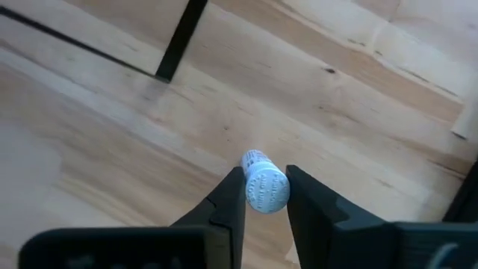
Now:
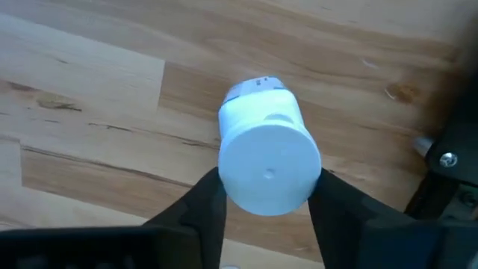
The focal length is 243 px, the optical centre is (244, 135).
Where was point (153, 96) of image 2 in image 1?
out of view
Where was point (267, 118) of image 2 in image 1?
moved
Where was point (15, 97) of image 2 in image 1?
out of view
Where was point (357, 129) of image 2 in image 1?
out of view
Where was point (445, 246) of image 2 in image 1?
on the gripper
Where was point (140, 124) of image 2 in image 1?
out of view
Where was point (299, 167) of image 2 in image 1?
moved
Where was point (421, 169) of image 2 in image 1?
out of view
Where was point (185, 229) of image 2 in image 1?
on the gripper
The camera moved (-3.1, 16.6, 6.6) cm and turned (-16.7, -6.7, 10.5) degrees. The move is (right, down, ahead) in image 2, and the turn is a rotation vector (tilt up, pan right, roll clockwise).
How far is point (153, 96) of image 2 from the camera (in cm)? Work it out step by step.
In image 1: out of view, so can't triangulate
Depth by eye ≈ 17.1 cm
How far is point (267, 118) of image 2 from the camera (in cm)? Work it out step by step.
In image 1: it moved, so can't triangulate
Depth by eye ≈ 9.0 cm
